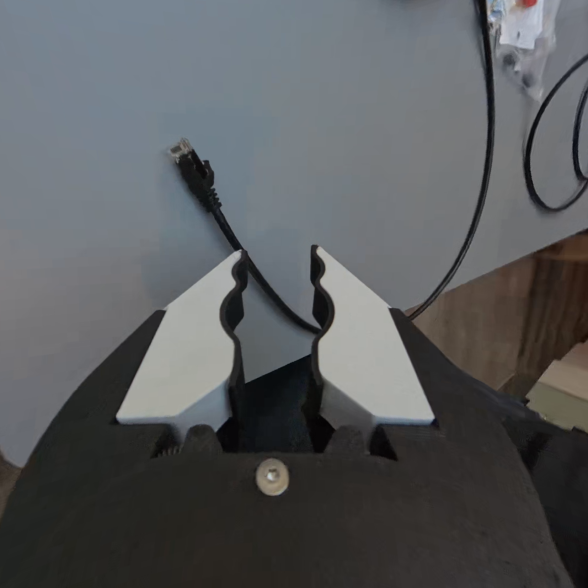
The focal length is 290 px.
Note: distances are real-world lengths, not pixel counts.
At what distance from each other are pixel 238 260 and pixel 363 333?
0.062 m

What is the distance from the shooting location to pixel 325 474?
0.053 meters

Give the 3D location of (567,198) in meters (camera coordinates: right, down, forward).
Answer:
(0.516, -0.183, 0.554)

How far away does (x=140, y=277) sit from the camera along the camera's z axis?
0.160m

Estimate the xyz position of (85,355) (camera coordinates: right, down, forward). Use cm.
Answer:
(-11.3, 3.3, 15.3)

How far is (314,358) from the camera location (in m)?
0.078

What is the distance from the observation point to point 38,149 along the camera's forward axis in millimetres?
123

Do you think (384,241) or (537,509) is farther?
(384,241)

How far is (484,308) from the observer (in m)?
2.311

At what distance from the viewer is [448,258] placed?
351 mm

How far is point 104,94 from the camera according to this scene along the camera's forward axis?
131 millimetres

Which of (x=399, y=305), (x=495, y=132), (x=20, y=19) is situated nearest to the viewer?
(x=20, y=19)

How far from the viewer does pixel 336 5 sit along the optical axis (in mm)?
190

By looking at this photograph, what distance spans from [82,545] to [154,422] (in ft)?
0.071

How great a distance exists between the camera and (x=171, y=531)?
0.046 m

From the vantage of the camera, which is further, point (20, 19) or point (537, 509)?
point (20, 19)

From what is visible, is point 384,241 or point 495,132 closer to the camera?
point 384,241

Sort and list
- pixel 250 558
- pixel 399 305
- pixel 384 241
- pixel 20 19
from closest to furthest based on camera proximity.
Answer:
pixel 250 558
pixel 20 19
pixel 384 241
pixel 399 305

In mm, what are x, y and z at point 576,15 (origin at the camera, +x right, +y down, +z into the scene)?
(407, -404, 408)

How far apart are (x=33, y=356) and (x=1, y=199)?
0.075m

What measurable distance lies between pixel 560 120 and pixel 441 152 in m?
0.337

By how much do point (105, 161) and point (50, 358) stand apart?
4.12 inches

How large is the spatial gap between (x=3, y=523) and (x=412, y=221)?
1.046 feet
